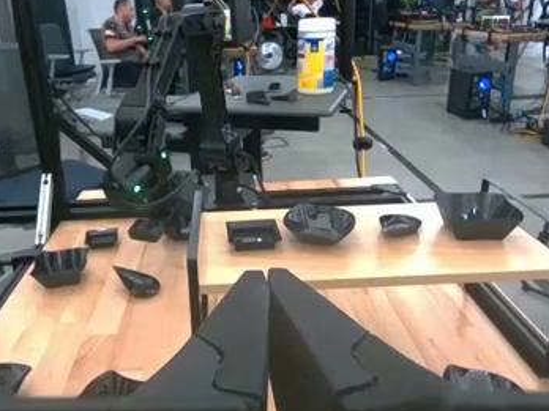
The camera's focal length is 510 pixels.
Operator: What's the range from the camera to the surface at (369, 38)? (in mm) Number only.
Robot: 5741
Operator: Depth reading at the surface at (60, 257)? (in mm) Number only.
Robot: 825
Operator: Where along the depth axis is the surface at (169, 16), counting from the camera? (in mm) Number only.
Robot: 835
Operator: Does the surface at (466, 241) lie farther from the camera than the surface at (343, 133)?
Robot: nope
